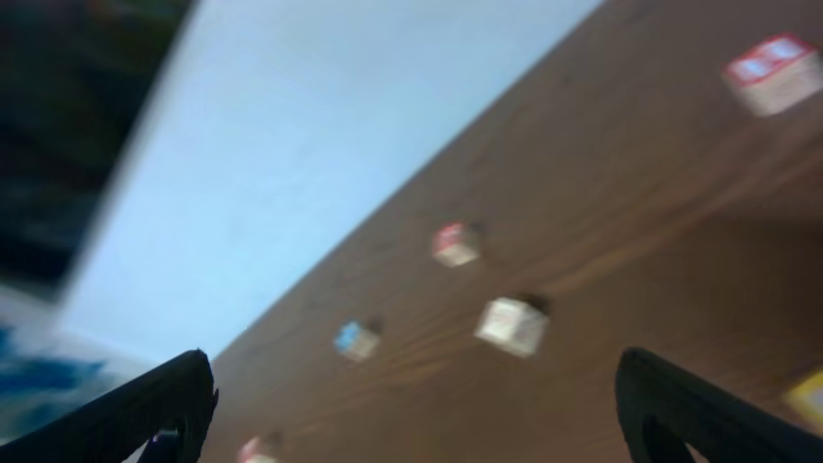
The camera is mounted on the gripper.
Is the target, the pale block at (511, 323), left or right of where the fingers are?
right
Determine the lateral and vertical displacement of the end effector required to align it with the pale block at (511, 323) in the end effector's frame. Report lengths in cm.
7.3 right; 11.5 down
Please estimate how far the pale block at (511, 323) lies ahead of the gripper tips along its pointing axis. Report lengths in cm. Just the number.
17.3
